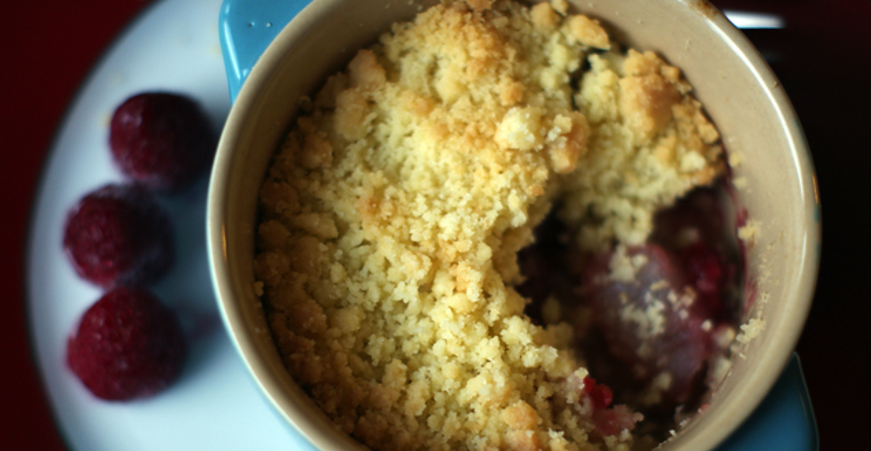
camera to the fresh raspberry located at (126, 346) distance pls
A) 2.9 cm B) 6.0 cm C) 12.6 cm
C
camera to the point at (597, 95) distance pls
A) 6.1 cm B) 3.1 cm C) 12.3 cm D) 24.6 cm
C
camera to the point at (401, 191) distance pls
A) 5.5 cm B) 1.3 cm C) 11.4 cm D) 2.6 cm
C
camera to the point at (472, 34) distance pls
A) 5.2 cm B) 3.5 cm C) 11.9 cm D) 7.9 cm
C
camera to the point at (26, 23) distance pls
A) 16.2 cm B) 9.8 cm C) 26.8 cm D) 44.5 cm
A
